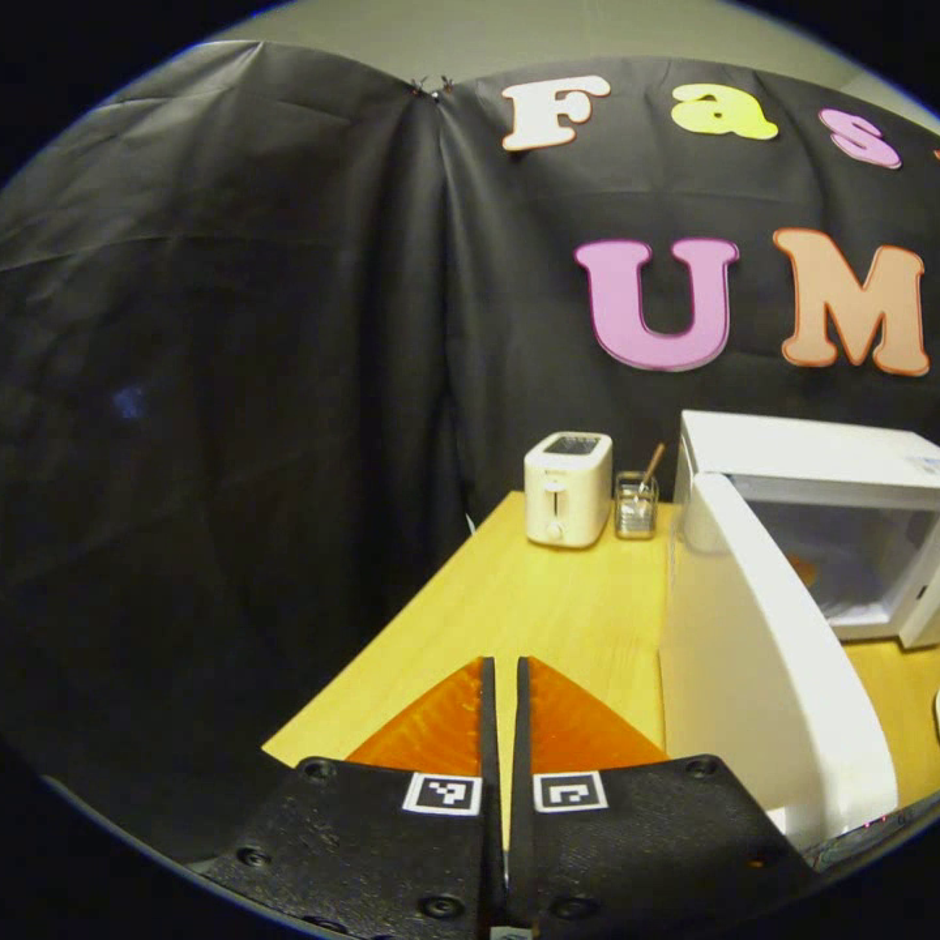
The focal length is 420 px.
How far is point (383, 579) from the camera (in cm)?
81.8
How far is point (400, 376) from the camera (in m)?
0.792
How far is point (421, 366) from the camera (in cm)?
80.6
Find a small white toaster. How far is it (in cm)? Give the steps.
Position in the image: (567, 461)
Edge pixels: (525, 489), (610, 489)
Span in pixels = 610 - 525 = 85 px
Physical span ≈ 13.9 cm
Depth = focal length * physical span / span in pixels = 420 * 13.9 / 85 = 68.7 cm
